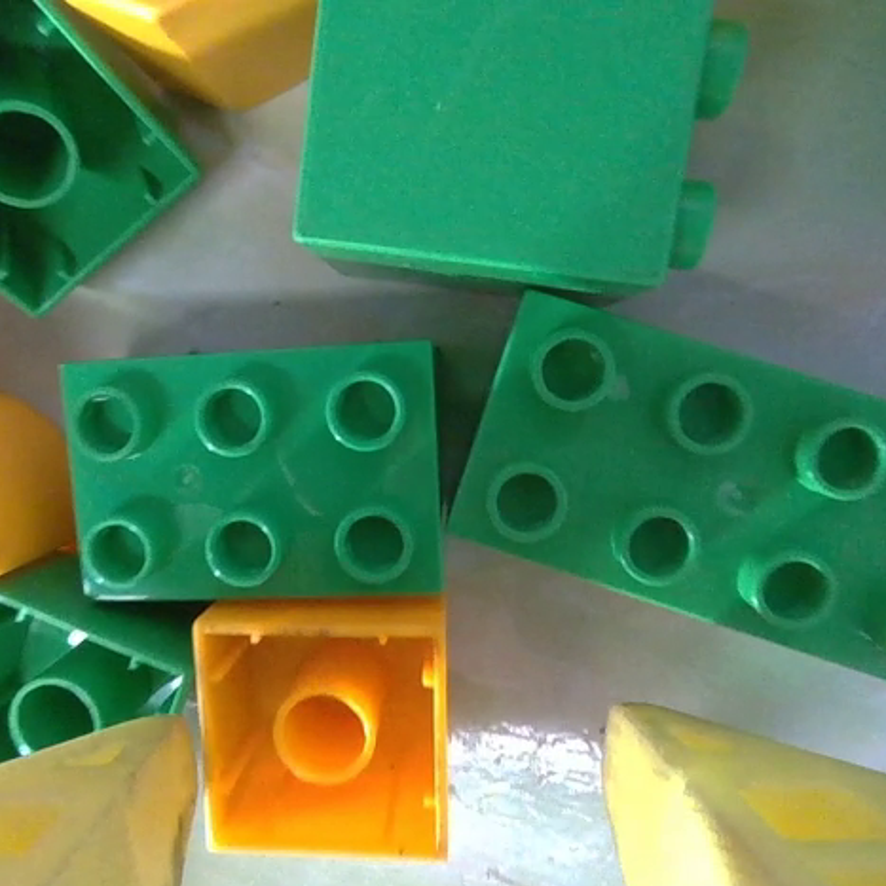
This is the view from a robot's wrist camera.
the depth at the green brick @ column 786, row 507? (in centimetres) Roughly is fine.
8 centimetres
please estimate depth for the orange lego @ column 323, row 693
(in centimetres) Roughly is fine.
9 centimetres
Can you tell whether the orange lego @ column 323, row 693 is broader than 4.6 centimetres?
nope
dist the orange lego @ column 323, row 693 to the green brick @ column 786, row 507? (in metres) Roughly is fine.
0.06 metres
